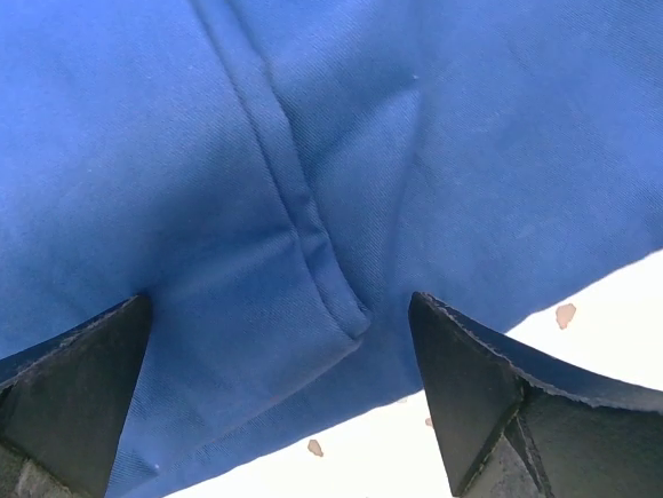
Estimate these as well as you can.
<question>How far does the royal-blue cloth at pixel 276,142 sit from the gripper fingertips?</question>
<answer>5.2 cm</answer>
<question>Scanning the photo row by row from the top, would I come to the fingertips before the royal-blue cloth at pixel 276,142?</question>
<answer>no</answer>
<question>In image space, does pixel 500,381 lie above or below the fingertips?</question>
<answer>below</answer>
